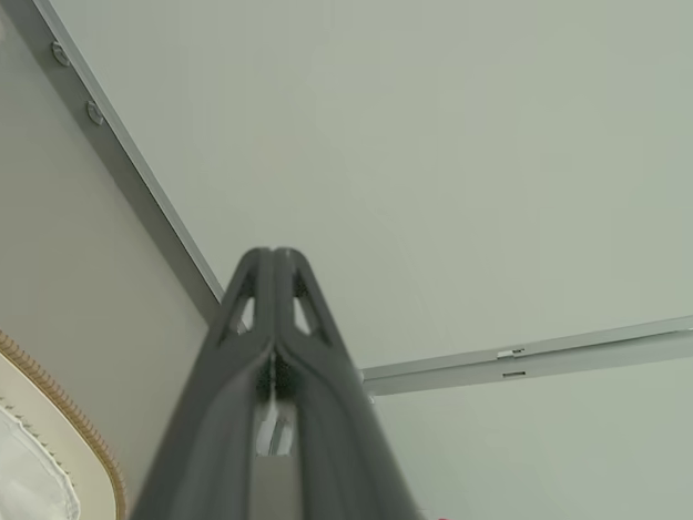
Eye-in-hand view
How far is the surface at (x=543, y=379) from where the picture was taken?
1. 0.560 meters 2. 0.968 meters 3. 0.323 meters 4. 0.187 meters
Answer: 2. 0.968 meters
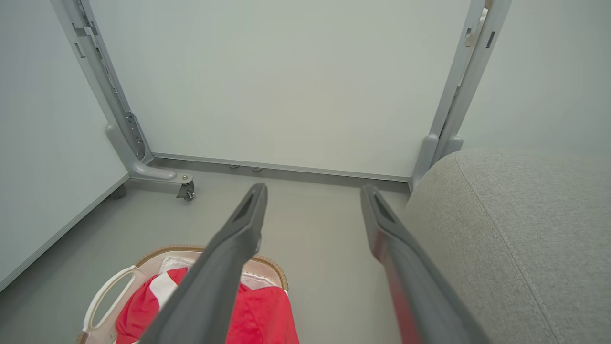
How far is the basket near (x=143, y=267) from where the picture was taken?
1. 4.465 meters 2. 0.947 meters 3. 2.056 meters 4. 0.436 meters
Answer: 4. 0.436 meters
